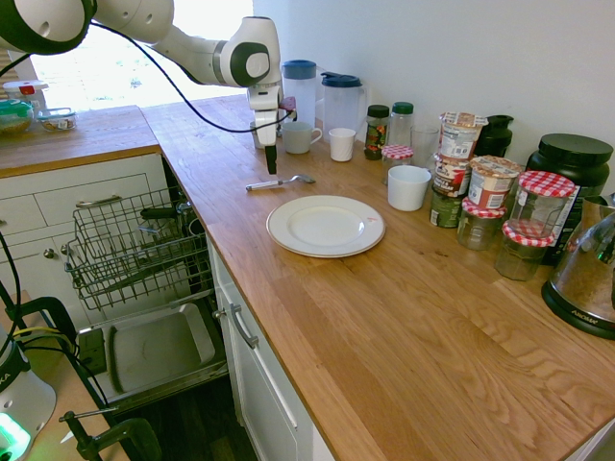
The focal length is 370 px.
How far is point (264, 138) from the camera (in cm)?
84.1
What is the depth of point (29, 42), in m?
0.406
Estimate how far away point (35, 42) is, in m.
0.408
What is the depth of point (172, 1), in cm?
56.7
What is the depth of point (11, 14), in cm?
38.2
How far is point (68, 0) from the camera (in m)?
0.409
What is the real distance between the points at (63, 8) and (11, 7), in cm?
4.8
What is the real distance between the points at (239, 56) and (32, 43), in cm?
38.2
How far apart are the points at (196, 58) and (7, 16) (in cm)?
41.3
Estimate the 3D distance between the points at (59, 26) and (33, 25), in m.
0.024
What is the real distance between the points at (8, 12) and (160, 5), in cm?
21.9
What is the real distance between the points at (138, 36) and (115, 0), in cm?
6.6
